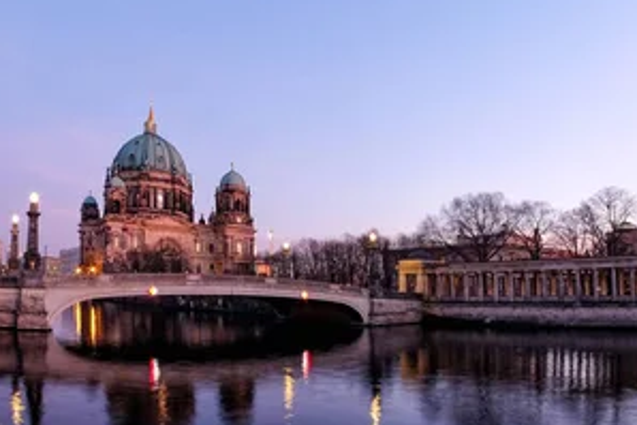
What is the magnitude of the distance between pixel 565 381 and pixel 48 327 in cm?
4392

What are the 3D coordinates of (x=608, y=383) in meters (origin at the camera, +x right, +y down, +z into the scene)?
(15.25, 9.02, 33.55)

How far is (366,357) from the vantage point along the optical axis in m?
46.4

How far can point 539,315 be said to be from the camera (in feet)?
223

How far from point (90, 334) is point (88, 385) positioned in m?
34.8

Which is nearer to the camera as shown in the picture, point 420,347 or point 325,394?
point 325,394

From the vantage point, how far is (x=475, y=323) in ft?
236

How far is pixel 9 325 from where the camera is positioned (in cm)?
5892

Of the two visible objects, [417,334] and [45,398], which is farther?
[417,334]

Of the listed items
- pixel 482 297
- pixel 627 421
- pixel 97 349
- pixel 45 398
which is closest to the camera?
pixel 627 421

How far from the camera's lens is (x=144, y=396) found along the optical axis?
31668mm

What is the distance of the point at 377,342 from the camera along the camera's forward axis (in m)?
56.8

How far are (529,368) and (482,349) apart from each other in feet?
36.1

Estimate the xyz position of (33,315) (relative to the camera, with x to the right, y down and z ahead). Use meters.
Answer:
(-24.16, 8.88, 58.39)

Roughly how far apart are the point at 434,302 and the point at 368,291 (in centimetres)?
993

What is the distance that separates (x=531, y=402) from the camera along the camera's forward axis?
28.9 metres

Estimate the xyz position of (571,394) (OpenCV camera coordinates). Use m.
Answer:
(12.20, 8.76, 30.76)

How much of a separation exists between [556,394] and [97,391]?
72.8ft

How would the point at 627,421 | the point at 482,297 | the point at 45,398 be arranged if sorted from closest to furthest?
the point at 627,421 < the point at 45,398 < the point at 482,297

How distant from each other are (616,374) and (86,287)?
43.0 m

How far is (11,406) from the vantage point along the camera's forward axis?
94.5ft

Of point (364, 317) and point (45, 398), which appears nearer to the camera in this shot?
point (45, 398)

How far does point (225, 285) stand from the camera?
2456 inches
